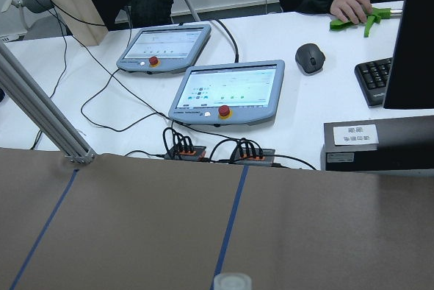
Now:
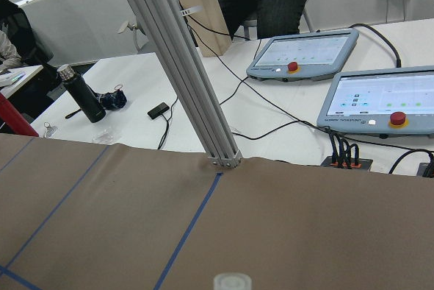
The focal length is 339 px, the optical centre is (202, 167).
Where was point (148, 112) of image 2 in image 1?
hidden
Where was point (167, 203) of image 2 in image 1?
[30, 201]
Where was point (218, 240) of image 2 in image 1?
[70, 229]
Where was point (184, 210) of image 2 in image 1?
[45, 206]
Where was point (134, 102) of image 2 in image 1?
hidden
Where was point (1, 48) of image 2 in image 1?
out of view
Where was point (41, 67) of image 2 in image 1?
out of view
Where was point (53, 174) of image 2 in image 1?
out of view
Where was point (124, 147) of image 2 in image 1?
out of view
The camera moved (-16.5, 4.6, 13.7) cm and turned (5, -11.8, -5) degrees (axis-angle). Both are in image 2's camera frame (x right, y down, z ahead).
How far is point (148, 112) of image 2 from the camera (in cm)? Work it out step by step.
Same point in image 1: hidden, so can't triangulate
Estimated depth ≈ 119.8 cm
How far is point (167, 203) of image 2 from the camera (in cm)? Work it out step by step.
Same point in image 1: (30, 201)
Lens distortion: small
With the camera's turn undone = (30, 201) rotated by (-5, 11.8, 5) degrees = (106, 216)
Parallax in x = 106 − 167 = -61 px
Pixels from centre = 106 − 202 = -96 px
Depth = (focal length × move right − pixels from centre × move ahead) / parallax = (339 × (-16.5) − (-96) × 13.7) / (-61) = (-5593.5 − (-1315.2)) / (-61) = -4278.3 / (-61) = 70.1 cm
